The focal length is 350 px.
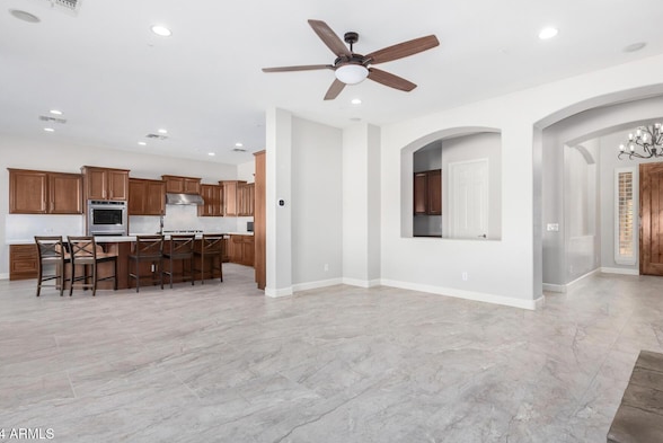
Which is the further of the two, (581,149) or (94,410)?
(581,149)

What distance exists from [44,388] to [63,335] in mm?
1411

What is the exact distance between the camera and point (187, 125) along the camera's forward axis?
22.0 ft

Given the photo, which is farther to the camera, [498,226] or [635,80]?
[498,226]

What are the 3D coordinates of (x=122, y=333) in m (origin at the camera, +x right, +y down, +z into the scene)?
(-2.29, 1.22, 3.90)

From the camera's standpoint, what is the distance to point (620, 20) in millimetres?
3085

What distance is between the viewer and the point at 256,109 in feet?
18.8

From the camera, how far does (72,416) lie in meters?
2.24

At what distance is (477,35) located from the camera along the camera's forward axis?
3367 millimetres

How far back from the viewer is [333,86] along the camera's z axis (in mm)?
3643

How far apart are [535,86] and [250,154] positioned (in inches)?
274

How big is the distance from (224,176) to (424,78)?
7942mm

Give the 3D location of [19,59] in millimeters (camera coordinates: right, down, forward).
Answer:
(-3482, -1816, 3930)

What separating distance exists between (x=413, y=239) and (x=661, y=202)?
5795 mm

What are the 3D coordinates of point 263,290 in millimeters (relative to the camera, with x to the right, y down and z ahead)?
(-1195, 1202, 6209)

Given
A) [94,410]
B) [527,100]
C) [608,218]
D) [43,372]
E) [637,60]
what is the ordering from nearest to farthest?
[94,410] < [43,372] < [637,60] < [527,100] < [608,218]

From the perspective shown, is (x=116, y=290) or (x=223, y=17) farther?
(x=116, y=290)

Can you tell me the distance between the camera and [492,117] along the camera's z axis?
16.8 ft

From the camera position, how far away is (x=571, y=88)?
14.2 feet

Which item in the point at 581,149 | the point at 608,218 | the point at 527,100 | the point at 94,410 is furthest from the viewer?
the point at 608,218

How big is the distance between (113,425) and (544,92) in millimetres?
5599

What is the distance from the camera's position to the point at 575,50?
11.9 ft

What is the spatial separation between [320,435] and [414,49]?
115 inches
